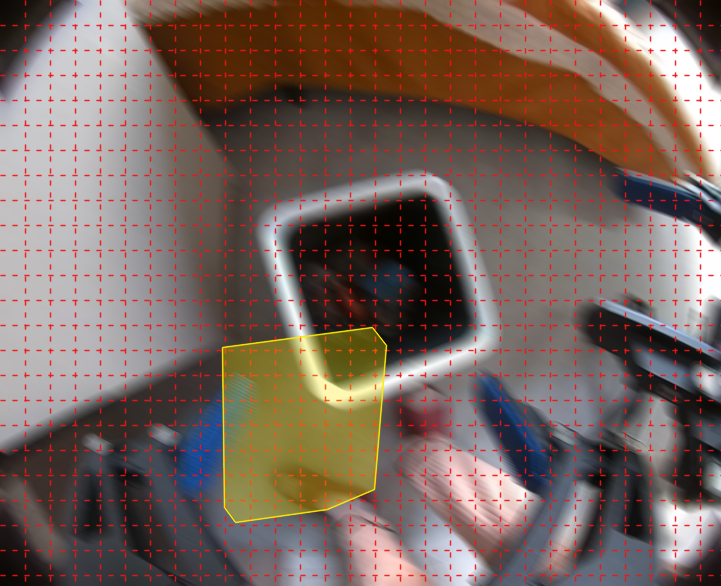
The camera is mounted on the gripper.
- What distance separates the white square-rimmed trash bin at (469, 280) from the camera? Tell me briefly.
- Along the camera's viewing axis, the white square-rimmed trash bin at (469, 280) is 28.8 cm out.
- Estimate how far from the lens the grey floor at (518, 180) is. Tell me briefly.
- The camera is separated from the grey floor at (518, 180) by 62.2 cm.
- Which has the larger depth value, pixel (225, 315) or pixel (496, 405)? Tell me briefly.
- Between pixel (225, 315) and pixel (496, 405), the greater distance from the camera belongs to pixel (225, 315).
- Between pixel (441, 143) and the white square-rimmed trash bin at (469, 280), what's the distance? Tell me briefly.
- Between pixel (441, 143) and the white square-rimmed trash bin at (469, 280), the distance is 48.4 cm.
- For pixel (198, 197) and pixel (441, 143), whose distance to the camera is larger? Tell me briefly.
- Out of pixel (198, 197) and pixel (441, 143), the one further from the camera is pixel (441, 143).
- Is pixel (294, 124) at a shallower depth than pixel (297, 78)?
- No.
